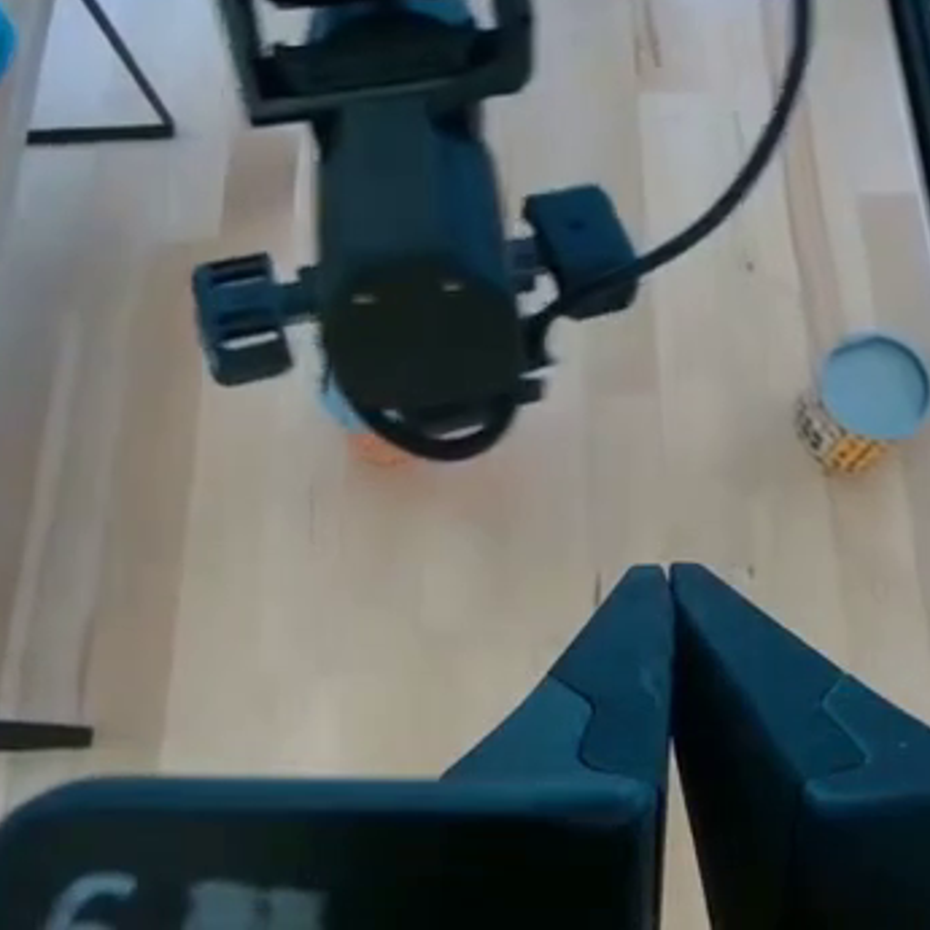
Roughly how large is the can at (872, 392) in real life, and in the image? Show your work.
True size ≈ 8.0 cm
Endpoints: (809, 446), (918, 354)
Apparent size = √((918 − 809)² + (446 − 354)²) = 143 px
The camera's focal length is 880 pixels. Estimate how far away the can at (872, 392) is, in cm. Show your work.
Distance from the camera = focal length × true size ÷ apparent size = 880 × 8.0 ÷ 143 = 49.2 cm
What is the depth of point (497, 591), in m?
0.502
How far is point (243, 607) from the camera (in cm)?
49.7
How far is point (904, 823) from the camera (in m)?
0.044
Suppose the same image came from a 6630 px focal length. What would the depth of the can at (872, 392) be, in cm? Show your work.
Distance from the camera = focal length × true size ÷ apparent size = 6630 × 8.0 ÷ 143 = 370.9 cm
